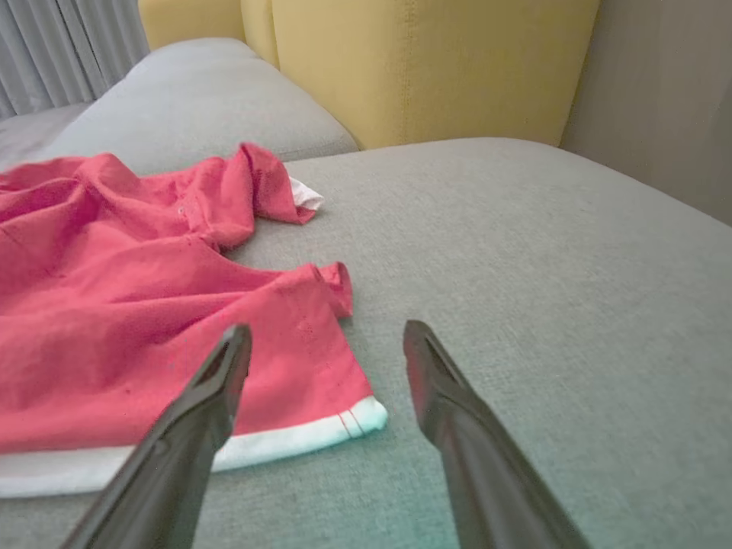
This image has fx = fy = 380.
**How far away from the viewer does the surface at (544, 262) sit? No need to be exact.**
24cm

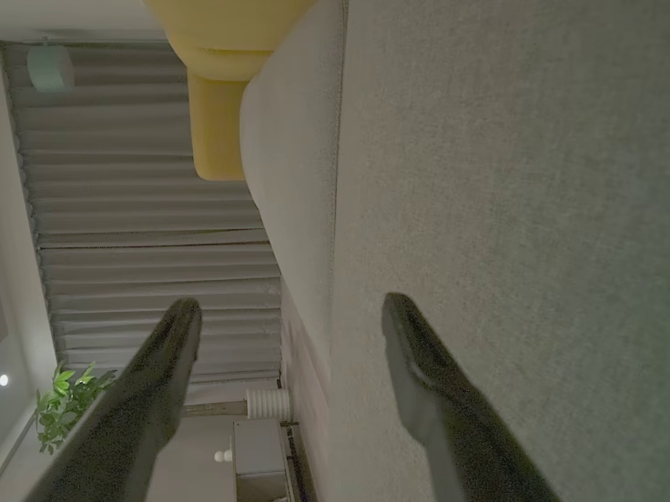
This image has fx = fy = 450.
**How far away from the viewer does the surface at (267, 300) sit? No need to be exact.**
398cm

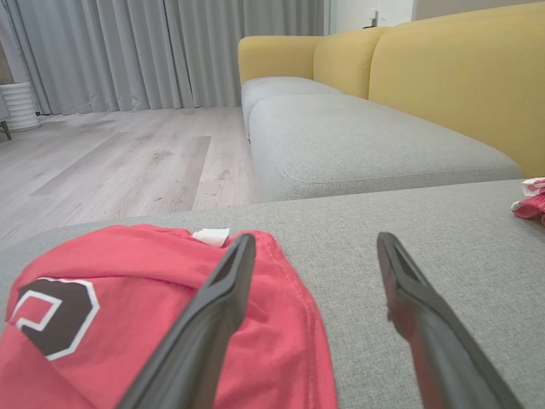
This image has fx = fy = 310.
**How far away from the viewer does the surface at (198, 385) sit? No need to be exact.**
6cm

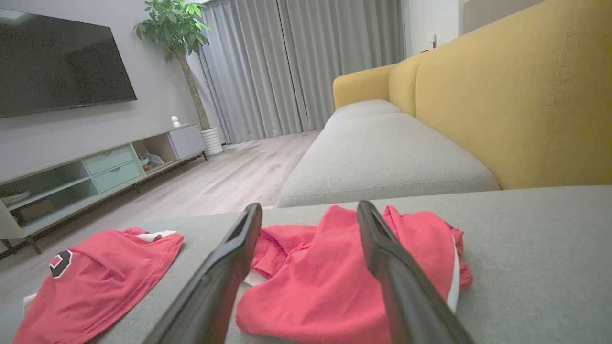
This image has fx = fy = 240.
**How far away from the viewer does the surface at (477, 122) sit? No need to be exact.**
65cm

